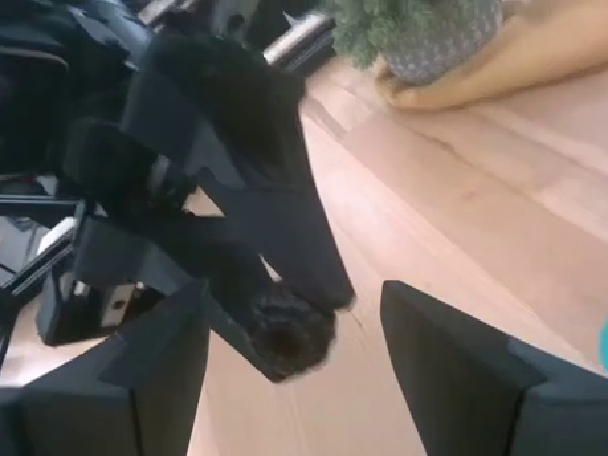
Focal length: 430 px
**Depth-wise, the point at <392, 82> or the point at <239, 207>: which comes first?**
point at <239, 207>

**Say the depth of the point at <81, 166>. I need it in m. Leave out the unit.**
0.136

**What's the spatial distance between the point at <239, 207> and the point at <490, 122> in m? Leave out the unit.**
0.260

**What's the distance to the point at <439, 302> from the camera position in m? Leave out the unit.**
0.091

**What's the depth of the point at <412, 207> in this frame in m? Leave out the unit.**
0.303

